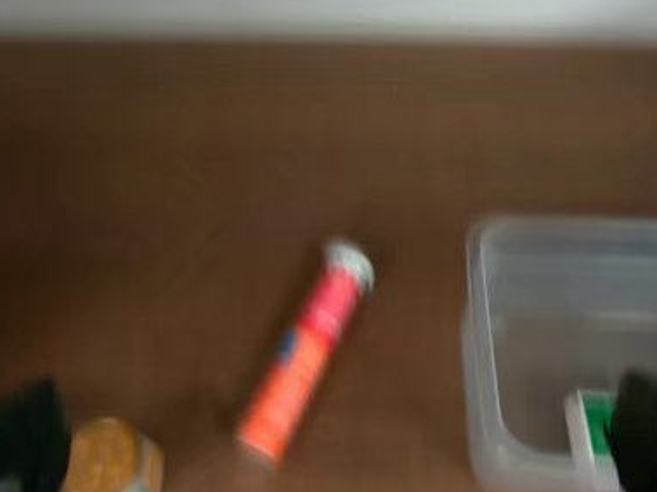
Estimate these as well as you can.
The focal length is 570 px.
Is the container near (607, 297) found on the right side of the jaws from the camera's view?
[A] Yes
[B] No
A
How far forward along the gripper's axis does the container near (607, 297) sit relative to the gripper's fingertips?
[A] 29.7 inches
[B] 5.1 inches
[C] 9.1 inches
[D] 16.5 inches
C
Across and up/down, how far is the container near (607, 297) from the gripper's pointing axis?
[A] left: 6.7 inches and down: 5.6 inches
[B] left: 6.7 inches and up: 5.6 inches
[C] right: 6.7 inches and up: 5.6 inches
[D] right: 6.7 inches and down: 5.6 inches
D
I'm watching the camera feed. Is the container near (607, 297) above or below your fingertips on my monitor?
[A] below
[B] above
B
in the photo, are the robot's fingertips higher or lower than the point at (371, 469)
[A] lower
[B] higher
B
